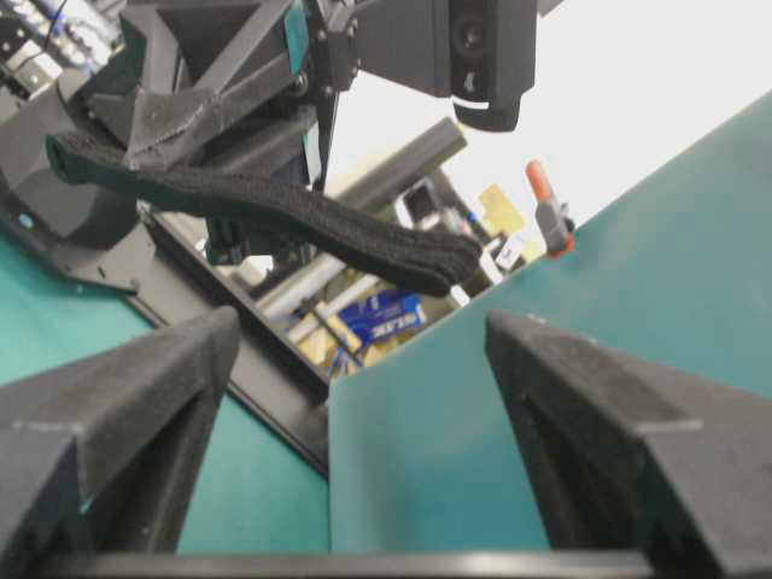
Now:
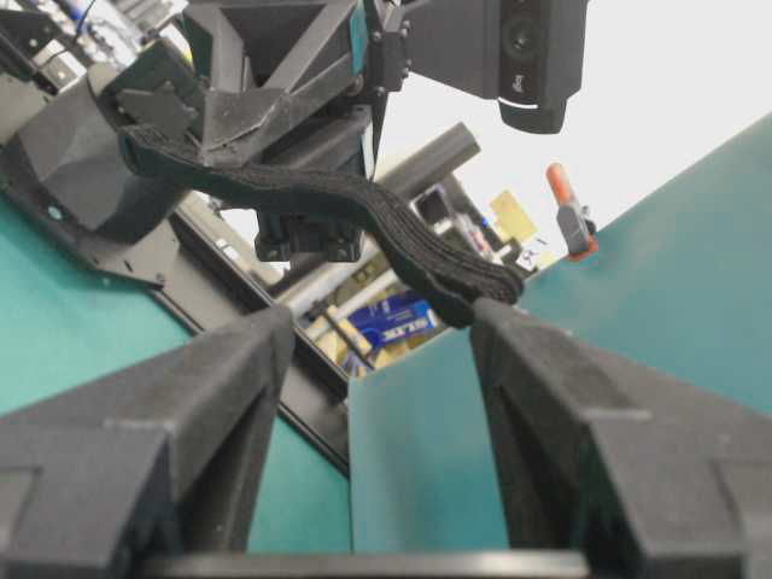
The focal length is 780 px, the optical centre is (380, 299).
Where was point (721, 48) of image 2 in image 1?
[706, 40]
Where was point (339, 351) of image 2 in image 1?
[328, 348]
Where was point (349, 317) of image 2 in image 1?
[338, 314]
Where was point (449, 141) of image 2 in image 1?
[435, 136]
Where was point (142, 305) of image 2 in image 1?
[117, 312]
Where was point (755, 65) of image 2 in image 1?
[740, 56]
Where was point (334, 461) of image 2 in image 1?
[312, 462]
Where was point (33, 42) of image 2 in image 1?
[5, 46]
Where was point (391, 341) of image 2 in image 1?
[381, 338]
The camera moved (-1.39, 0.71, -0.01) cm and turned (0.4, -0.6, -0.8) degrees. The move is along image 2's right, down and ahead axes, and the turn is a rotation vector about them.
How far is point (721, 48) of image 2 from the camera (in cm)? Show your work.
In image 1: (706, 40)
Lens distortion: small
With the camera's turn undone = (706, 40) rotated by (-0.4, 0.6, 0.8) degrees = (718, 50)
Shift in x = 718 - 721 = -3 px, too small to triangulate
Depth by eye ≈ 329.9 cm
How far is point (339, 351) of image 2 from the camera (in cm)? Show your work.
In image 1: (328, 348)
Lens distortion: small
With the camera's turn undone = (328, 348) rotated by (-0.4, 0.6, 0.8) degrees = (335, 353)
Shift in x = 335 - 339 = -4 px, too small to triangulate
Depth by eye ≈ 301.1 cm
